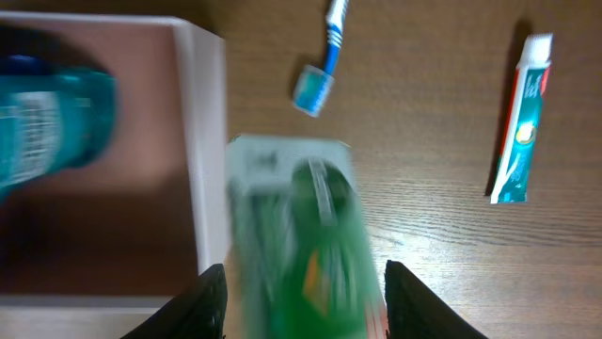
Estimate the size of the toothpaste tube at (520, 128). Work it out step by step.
Actual size ≈ 14.5 cm
Edges: (508, 202), (537, 35)
Apparent size = sqrt((537 - 508)^2 + (202 - 35)^2) = 169 px
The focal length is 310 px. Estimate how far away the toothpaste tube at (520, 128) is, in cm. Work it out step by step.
Depth = focal length * actual size / apparent size = 310 * 14.5 / 169 = 26.6 cm
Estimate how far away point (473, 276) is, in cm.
32.2
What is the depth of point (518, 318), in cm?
34.0
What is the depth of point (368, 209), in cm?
29.6
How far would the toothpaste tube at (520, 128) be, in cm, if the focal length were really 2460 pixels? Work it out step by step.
Depth = focal length * actual size / apparent size = 2460 * 14.5 / 169 = 211.1 cm
